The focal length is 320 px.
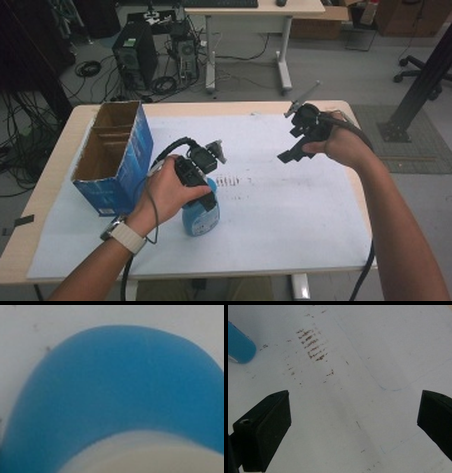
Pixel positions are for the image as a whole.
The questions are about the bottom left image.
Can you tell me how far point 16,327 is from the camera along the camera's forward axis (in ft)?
0.702

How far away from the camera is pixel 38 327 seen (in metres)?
0.216

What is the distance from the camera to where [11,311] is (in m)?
0.213

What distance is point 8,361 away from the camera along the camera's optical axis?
214 mm

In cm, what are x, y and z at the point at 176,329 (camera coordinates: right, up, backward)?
(4.3, 4.1, -23.0)

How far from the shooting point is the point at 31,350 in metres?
0.216

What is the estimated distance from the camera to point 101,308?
0.222 meters

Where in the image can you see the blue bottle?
(126, 394)

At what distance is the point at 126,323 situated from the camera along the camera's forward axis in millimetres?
225

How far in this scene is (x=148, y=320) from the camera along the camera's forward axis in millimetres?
227
